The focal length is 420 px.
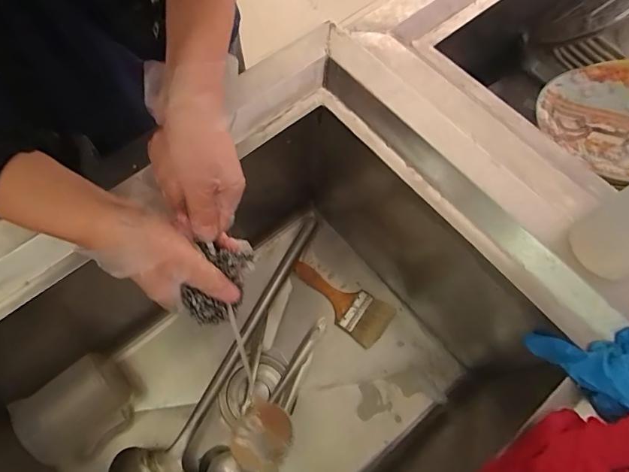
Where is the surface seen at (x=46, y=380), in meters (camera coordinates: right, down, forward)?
(-0.352, 0.190, 0.526)

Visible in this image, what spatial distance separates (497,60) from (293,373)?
2.192ft

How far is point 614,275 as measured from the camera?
0.396 m

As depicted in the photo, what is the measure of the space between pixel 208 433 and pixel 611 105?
29.07 inches

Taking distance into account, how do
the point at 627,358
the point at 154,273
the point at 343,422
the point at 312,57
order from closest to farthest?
the point at 154,273
the point at 627,358
the point at 312,57
the point at 343,422

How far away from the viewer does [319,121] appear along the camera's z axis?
0.519 m

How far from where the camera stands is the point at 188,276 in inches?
11.36

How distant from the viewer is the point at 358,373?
628 mm

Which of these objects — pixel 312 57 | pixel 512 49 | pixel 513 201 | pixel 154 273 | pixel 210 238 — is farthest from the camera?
pixel 512 49

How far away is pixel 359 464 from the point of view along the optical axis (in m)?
0.566

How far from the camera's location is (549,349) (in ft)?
1.378

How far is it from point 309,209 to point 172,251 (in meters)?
0.433

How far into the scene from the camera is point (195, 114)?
0.861 ft

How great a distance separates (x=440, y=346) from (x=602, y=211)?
0.318 m

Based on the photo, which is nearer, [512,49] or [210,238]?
[210,238]

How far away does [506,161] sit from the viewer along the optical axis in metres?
0.462

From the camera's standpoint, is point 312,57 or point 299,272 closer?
point 312,57

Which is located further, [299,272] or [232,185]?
[299,272]

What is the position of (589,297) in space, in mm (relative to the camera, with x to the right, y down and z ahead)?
(259, 58, 418)

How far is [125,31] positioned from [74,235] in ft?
0.652

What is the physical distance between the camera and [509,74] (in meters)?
0.793

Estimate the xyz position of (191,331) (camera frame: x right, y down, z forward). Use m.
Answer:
(-0.339, 0.262, 1.125)

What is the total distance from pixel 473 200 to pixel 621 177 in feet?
0.831
